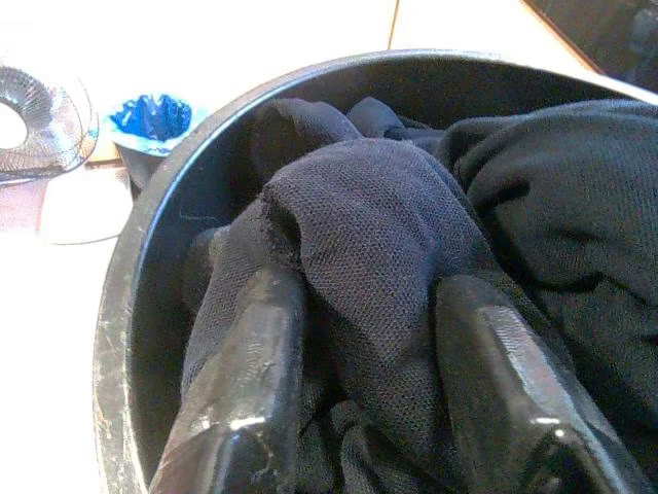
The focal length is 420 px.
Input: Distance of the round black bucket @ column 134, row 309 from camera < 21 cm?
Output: Yes
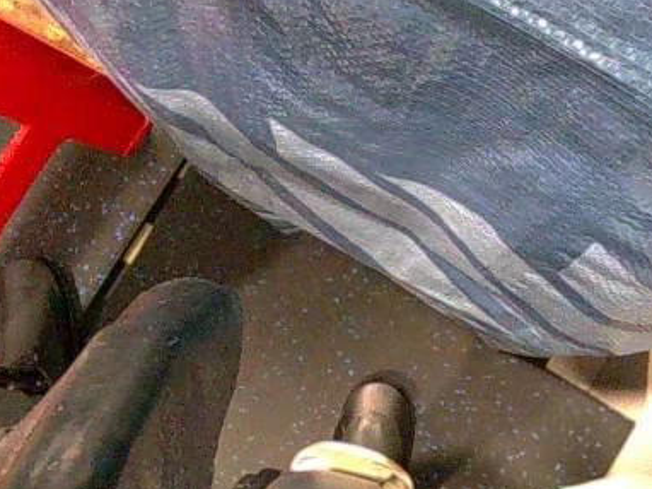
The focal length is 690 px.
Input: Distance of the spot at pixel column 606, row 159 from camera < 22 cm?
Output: Yes
